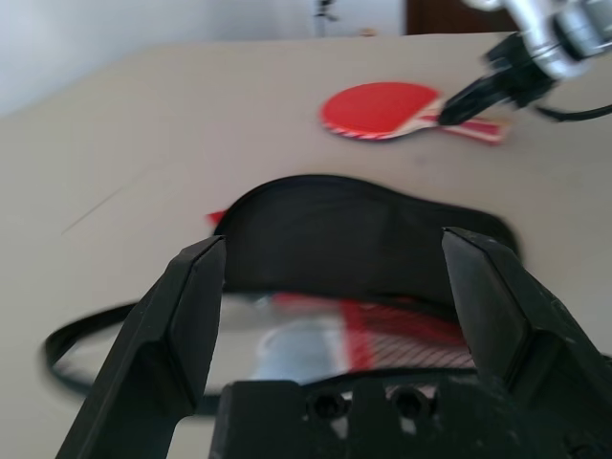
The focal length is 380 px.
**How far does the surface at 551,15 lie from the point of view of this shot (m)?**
Depth: 0.316 m.

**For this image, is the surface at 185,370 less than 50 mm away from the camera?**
no

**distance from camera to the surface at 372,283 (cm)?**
28.9 cm, roughly.

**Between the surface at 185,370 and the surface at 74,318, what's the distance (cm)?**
I get 28.3 cm.

